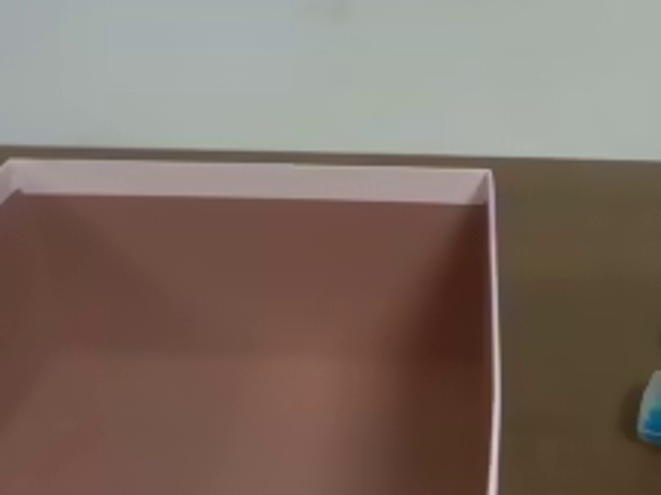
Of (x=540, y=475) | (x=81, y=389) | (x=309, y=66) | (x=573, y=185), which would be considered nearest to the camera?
(x=540, y=475)

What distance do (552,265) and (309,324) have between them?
0.146 metres

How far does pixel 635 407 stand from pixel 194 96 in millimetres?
368

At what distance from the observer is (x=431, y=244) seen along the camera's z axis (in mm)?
389

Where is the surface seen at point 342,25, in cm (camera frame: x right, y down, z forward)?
(1.0, -13.7, 59.8)

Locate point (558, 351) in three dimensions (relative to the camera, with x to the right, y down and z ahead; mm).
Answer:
(103, 47, 422)

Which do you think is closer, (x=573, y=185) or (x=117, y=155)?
(x=573, y=185)

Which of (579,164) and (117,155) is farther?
(117,155)

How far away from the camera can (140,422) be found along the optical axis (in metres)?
0.397

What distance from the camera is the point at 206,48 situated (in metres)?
0.620

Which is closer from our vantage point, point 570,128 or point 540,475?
point 540,475

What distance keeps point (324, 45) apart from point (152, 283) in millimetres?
245

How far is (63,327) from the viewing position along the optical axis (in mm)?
435

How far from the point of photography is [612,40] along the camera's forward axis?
57.4 cm

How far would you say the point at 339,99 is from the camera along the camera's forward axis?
0.623m

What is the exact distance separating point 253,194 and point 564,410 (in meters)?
0.153

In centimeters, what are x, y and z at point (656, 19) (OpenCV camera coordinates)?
(19.8, -13.9, 56.4)

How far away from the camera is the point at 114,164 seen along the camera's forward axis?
39.2 centimetres

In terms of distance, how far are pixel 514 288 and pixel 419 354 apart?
8.1cm

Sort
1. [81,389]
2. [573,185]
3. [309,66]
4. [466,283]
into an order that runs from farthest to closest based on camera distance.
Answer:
[309,66] → [573,185] → [81,389] → [466,283]

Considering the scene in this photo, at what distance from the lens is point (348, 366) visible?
1.380 feet

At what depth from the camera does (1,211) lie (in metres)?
0.386

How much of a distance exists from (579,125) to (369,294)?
0.264 meters
